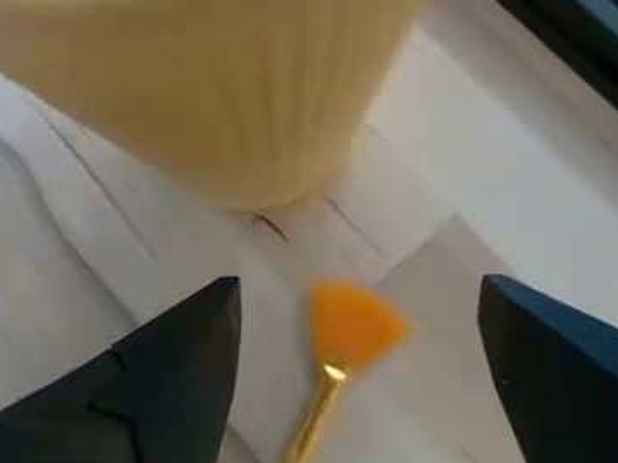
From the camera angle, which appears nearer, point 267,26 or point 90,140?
point 267,26

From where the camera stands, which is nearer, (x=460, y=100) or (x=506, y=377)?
(x=506, y=377)

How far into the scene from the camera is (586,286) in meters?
0.13

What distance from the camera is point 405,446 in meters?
0.13

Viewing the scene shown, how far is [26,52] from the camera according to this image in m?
0.05

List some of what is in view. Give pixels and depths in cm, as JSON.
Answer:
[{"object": "orange cup", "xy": [152, 42], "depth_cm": 4.9}]

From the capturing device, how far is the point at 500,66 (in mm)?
147

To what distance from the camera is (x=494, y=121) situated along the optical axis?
0.14 m

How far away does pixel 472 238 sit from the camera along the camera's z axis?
0.451 ft

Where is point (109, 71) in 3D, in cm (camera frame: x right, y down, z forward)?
(-2.0, -1.6, 5.5)

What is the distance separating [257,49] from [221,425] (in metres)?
0.06

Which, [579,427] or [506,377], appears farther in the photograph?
[506,377]

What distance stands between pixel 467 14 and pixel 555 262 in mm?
71

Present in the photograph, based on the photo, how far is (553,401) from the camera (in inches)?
3.18

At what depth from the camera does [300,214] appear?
14.0cm

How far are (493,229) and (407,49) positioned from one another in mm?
53

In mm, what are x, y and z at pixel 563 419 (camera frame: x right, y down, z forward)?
(36, 26, 78)
